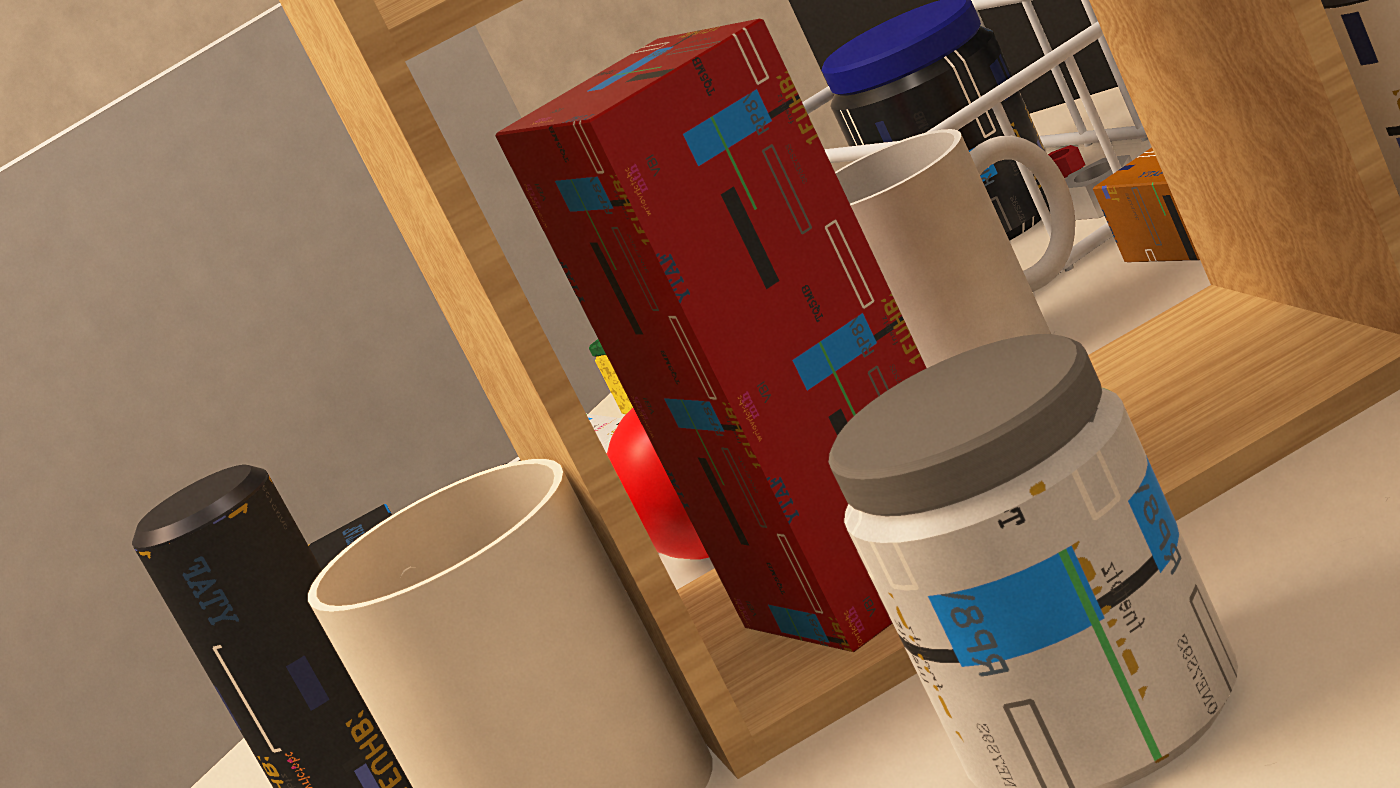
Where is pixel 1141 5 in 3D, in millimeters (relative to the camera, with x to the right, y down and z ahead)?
(161, -142, 911)

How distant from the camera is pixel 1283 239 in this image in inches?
35.50

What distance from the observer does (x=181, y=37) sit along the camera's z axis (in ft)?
12.871

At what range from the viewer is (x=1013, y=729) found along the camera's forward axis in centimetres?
67.7

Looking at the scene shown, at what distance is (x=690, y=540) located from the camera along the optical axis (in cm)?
96.4

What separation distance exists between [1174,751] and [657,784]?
18.0 centimetres

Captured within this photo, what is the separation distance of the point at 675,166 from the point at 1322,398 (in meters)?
0.234

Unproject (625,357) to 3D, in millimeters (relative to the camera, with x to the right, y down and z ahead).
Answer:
(-25, -12, 837)

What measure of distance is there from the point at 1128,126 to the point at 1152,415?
1.435 feet

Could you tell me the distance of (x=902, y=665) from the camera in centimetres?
80.6

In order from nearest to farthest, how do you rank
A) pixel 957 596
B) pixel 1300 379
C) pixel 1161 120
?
pixel 957 596 < pixel 1300 379 < pixel 1161 120

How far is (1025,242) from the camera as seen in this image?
1191 mm

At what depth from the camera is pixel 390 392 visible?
147.1 cm

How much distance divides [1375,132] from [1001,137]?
0.204m

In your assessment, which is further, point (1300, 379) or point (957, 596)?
point (1300, 379)

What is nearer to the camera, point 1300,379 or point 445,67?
point 1300,379

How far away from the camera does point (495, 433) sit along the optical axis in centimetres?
153.5
